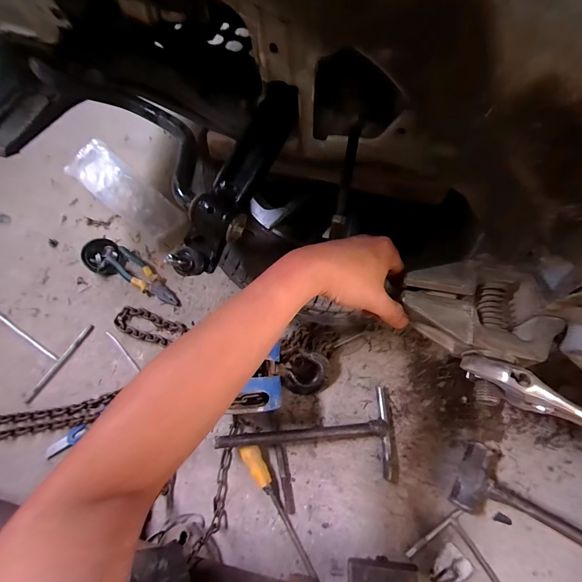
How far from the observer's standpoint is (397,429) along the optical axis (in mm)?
602

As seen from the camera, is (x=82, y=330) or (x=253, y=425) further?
(x=82, y=330)

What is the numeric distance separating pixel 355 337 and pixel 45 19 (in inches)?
28.62

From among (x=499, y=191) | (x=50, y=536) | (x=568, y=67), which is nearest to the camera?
(x=50, y=536)

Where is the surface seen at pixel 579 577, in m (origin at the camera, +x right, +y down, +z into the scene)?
(0.466, 0.464, 0.517)

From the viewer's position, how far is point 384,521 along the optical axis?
55.4 cm

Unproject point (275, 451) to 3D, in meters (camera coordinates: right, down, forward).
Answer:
(-0.028, 0.297, 0.591)

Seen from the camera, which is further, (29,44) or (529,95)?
(29,44)

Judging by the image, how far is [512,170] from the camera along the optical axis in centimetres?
33.2

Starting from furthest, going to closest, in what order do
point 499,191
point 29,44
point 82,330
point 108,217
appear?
point 108,217, point 82,330, point 29,44, point 499,191

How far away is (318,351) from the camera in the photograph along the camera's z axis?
2.036ft

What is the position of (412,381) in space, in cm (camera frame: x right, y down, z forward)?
(24.0, 17.9, 63.2)

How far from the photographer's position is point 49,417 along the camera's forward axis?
622 millimetres

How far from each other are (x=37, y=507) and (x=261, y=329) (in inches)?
6.99

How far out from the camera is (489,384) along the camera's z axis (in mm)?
289

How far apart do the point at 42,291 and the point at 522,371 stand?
899 mm

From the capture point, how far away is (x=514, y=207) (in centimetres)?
35.3

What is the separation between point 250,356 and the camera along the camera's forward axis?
0.25m

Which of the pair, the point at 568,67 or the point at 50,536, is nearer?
the point at 50,536

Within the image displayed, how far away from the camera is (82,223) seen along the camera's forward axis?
804 mm

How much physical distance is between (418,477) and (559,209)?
49.3 centimetres

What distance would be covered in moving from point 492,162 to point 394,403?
1.465 feet

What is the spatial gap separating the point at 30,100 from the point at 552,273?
0.89m
